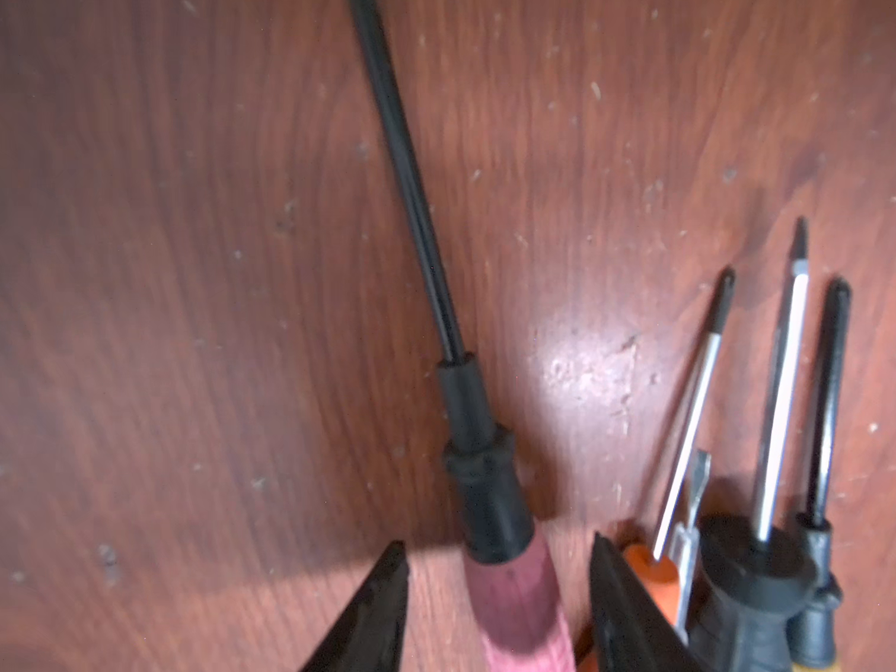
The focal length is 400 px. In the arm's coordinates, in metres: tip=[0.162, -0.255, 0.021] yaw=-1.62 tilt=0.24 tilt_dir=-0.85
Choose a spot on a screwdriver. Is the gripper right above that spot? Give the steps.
Screwdriver: pixel (509, 566)
Going straight down, the gripper lands at: (505, 547)
Error right in the image ~ 0.000 m
Error up in the image ~ 0.001 m
Image right, in the arm's axes = (cos(yaw), sin(yaw)) = (cos(-1.62), sin(-1.62)) = (-0.049, -0.999)
Image up, in the arm's axes = (-sin(yaw), cos(yaw)) = (0.999, -0.049)
Move = error right * image right + error up * image up = 0.000 * (-0.049, -0.999) + 0.001 * (0.999, -0.049) = (0.001, 0.000) m
Goal = tip + move = (0.162, -0.255) + (0.001, 0.000) = (0.163, -0.255) m
Distance to move = sqrt(0.001**2 + 0.000**2) = 0.001 m
Lined up (within 0.02 m)? 0.001 < 0.02, so yes
